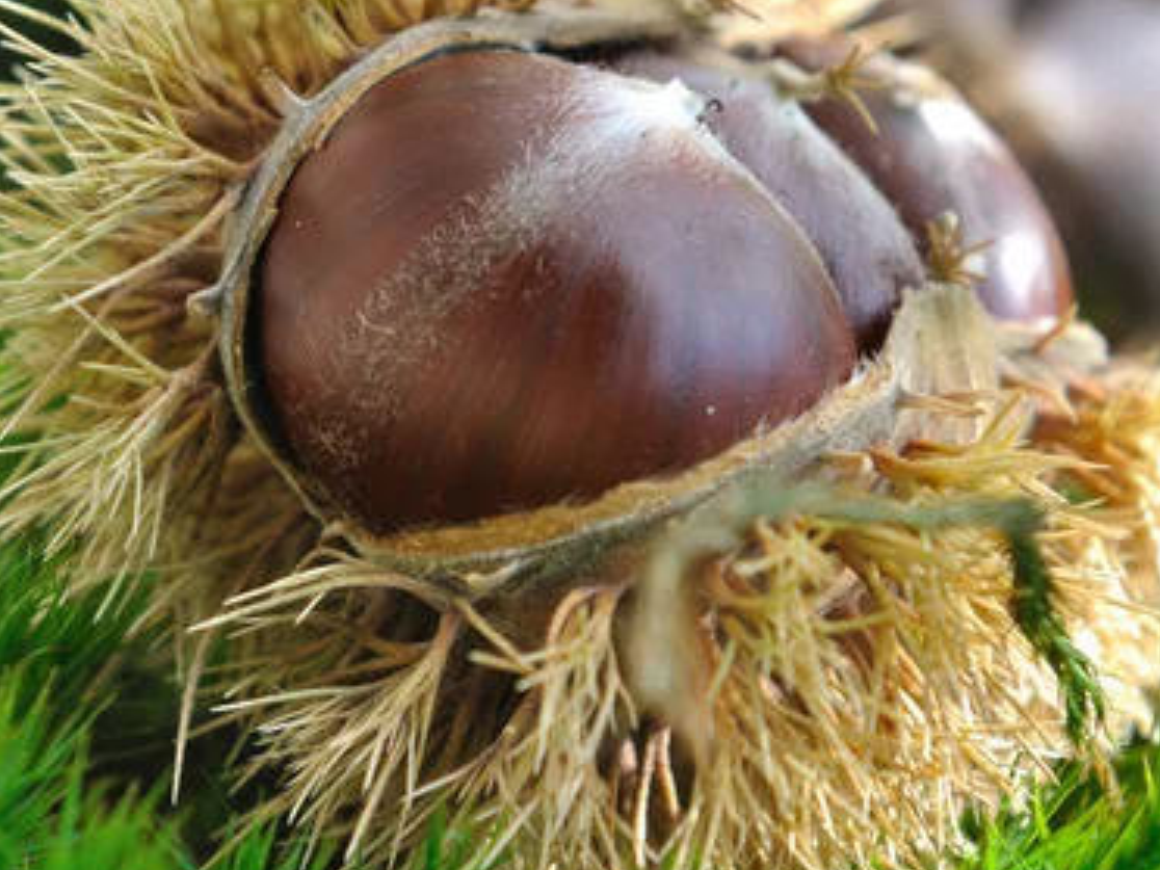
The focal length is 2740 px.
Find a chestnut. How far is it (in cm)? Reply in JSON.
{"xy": [572, 369], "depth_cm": 12.9}
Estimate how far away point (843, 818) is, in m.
0.133
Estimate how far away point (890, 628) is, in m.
0.133
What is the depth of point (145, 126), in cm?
14.1
